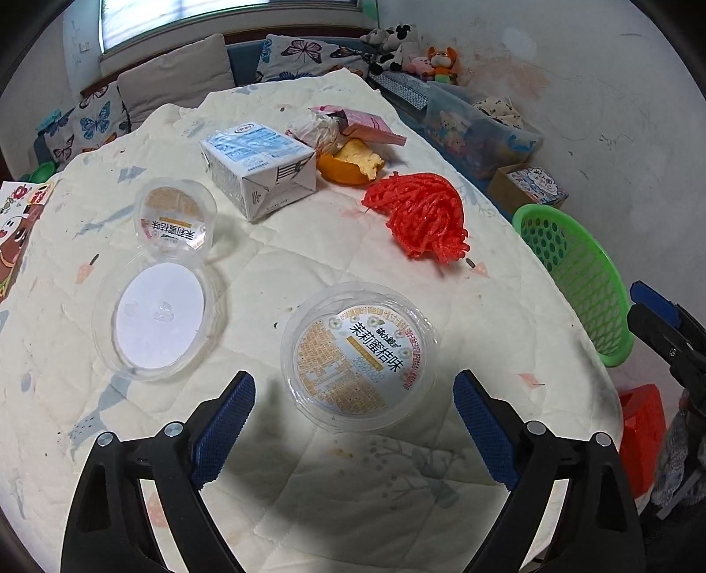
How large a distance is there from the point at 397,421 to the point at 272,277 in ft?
0.383

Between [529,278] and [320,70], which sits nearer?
[529,278]

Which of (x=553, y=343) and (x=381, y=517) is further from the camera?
(x=553, y=343)

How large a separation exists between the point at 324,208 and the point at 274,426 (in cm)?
16.5

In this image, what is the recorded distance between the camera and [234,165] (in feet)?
0.540

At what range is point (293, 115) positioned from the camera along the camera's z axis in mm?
312

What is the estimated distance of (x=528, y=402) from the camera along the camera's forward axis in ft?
0.481

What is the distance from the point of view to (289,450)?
0.396 ft

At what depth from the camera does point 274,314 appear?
0.159 m

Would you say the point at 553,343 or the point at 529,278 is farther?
the point at 529,278

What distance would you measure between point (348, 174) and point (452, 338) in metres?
0.157

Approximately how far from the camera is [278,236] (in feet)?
0.629

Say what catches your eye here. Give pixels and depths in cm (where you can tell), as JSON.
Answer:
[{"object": "red foam net", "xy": [419, 215]}, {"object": "open clear lid", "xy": [157, 317]}, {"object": "milk carton", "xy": [260, 168], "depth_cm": 16.4}, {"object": "quilted tabletop", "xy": [308, 273], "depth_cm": 17.7}, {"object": "pink packet", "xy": [370, 124], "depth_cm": 21.7}, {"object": "orange peel", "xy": [354, 165], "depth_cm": 20.6}]

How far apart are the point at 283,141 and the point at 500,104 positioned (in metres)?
0.964

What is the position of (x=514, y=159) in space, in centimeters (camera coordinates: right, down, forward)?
(58.8, -50.9, 75.8)

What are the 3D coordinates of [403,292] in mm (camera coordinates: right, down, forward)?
(34, -5, 179)

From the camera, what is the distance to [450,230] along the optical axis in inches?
6.63

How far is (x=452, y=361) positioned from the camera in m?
0.157
